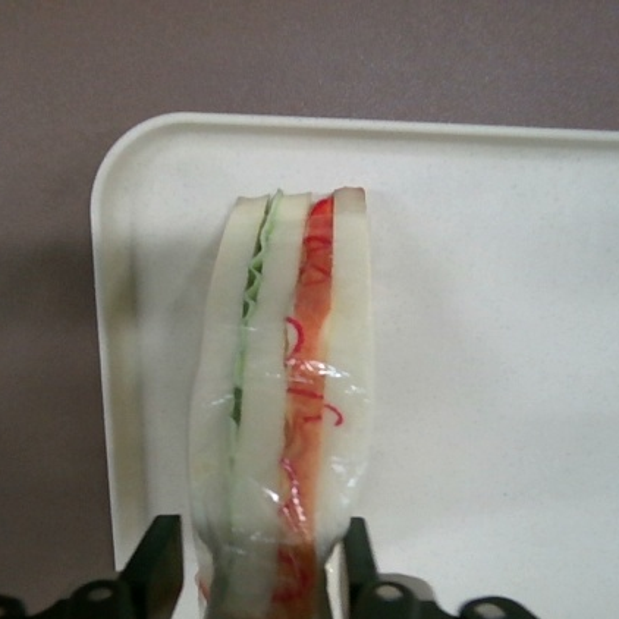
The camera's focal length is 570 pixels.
Operator: how far is the cream tray at pixel (565,367) off the gripper centerline, left or right? (in m) No need to be exact.
Robot: 0.12 metres right.
Operator: Please report the distance between the lens and the sandwich at pixel (286,367). (in m) No need to be exact.
Robot: 0.14 metres.
Operator: Give the up/down error between the gripper's forward axis and the sandwich at pixel (286,367), measured in the wrist camera view. (in m) No need to be exact.
Robot: 0.05 metres up.
Operator: Forward distance along the tool axis, fingertips to the cream tray at pixel (565,367)? (in m) No need to be exact.
Robot: 0.07 metres.
Operator: how about the cream tray at pixel (565,367), up or down from the gripper's centerline in the gripper cam?
Robot: Up.
